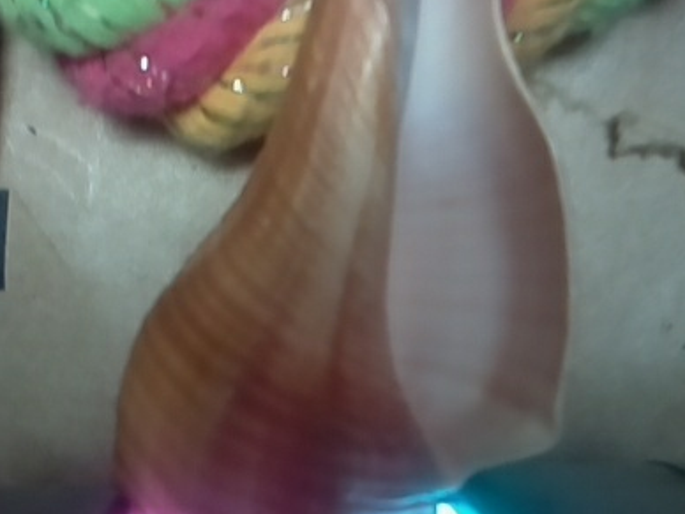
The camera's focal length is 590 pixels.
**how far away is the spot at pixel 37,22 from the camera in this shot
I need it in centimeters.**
It's 6.3 centimeters away.

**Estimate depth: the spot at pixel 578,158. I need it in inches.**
It's roughly 2.8 inches from the lens.

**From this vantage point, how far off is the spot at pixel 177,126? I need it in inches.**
The camera is 2.6 inches from the spot at pixel 177,126.

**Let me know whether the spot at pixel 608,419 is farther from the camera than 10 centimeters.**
No

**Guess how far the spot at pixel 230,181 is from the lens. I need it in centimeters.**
Roughly 7.0 centimeters from the viewpoint.

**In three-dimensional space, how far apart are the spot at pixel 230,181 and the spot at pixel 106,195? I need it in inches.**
Roughly 0.6 inches in a straight line.

